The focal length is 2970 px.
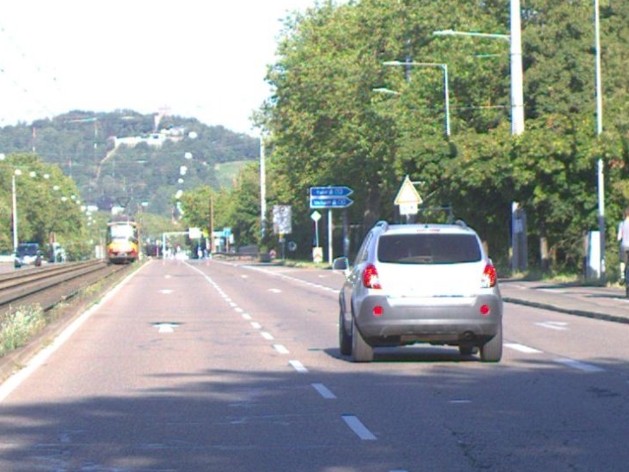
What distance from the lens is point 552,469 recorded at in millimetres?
19898

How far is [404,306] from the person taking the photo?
34.7 m

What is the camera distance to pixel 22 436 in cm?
2347

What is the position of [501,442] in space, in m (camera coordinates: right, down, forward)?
(1.41, 1.54, 22.44)

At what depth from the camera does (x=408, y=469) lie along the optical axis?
65.0ft

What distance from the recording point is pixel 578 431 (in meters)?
23.7

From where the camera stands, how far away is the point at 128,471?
64.9ft

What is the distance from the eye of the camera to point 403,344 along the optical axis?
3559 cm

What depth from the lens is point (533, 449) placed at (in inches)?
850

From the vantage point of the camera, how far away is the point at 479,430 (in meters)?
23.8
